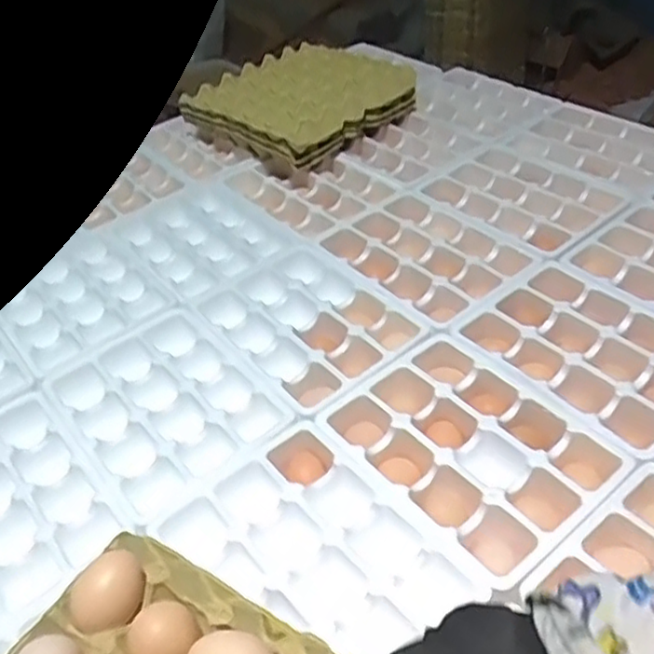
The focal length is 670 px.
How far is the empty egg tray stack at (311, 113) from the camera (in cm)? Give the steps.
Opposite edges: (178, 104), (416, 77)
Physical size ≈ 40.6 cm
Apparent size = √((416 - 178)² + (104 - 77)²) = 240 px
Depth = focal length · physical size / apparent size = 670 · 40.6 / 240 = 113.3 cm
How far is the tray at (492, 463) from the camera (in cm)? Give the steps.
Opposite edges: (393, 365), (570, 530)
Physical size ≈ 23.0 cm
Apparent size = √((570 - 393)² + (530 - 365)²) = 242 px
Depth = focal length · physical size / apparent size = 670 · 23.0 / 242 = 63.7 cm
